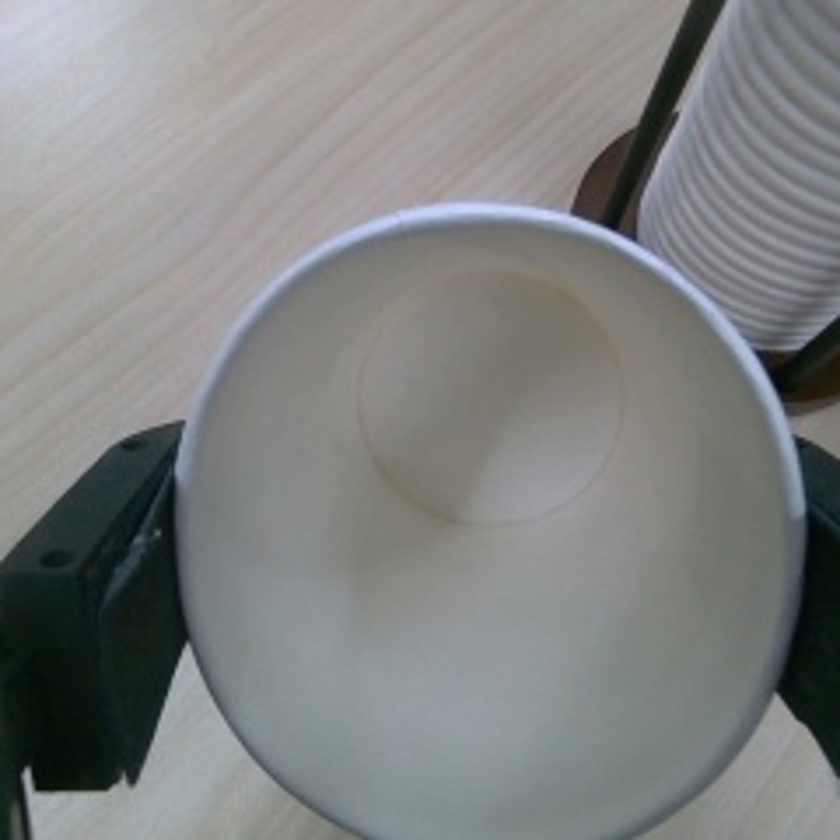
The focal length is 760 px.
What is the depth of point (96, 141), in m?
0.250
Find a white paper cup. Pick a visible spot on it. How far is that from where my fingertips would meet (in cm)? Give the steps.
Where the fingertips would meet: pixel (447, 471), depth ~ 11.4 cm
White paper cup: pixel (491, 498), depth ~ 12.7 cm
Forward = object depth - fingertip depth = 12.7 - 11.4 = 1.3 cm
Right of the fingertips ~ 0.9 cm
Down from the fingertips ~ 0.5 cm
Total distance = sqrt(forward**2 + right**2 + down**2) = sqrt(1.3**2 + 0.9**2 + 0.5**2) = 1.7 cm
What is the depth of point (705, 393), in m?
0.087
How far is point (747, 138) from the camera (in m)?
0.166
